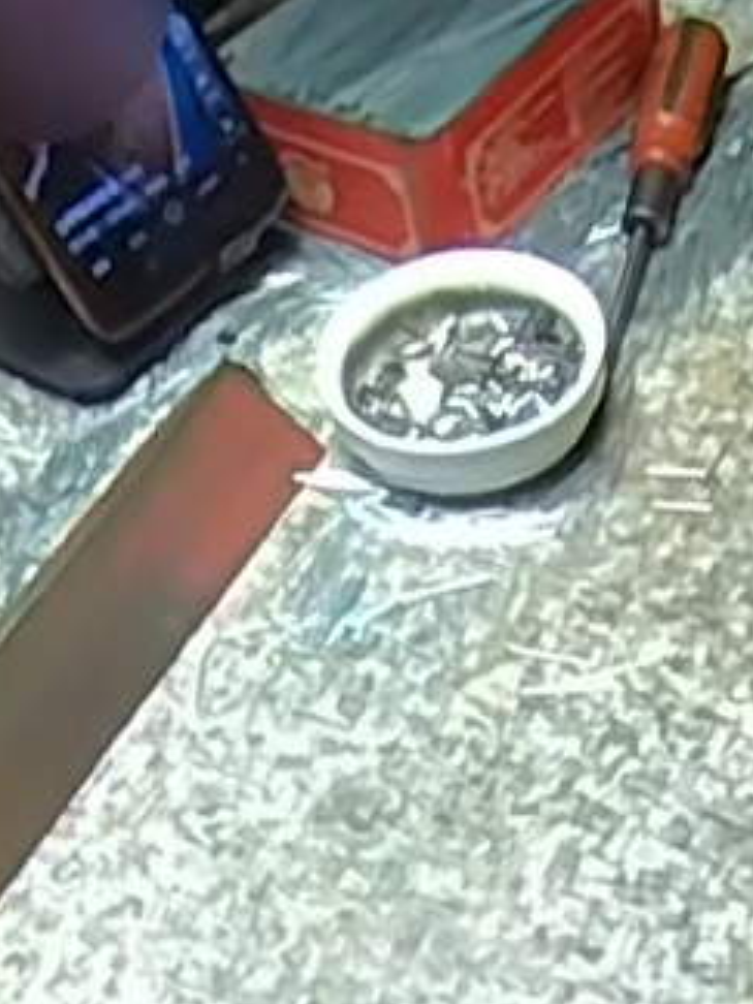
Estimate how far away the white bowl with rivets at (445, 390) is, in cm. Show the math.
Edge pixels: (317, 374), (609, 374)
True span across the view ≈ 7.5 cm
Apparent span = 609 - 317 = 292 px
Focal length ≈ 1800 px
Depth = focal length × true span / apparent span = 1800 × 7.5 / 292 = 46.2 cm
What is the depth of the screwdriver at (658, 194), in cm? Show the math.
Edge pixels: (707, 19), (609, 379)
True span across the view ≈ 10.3 cm
Apparent span = √((707 - 609)² + (379 - 19)²) = 373 px
Depth = focal length × true span / apparent span = 1800 × 10.3 / 373 = 49.7 cm
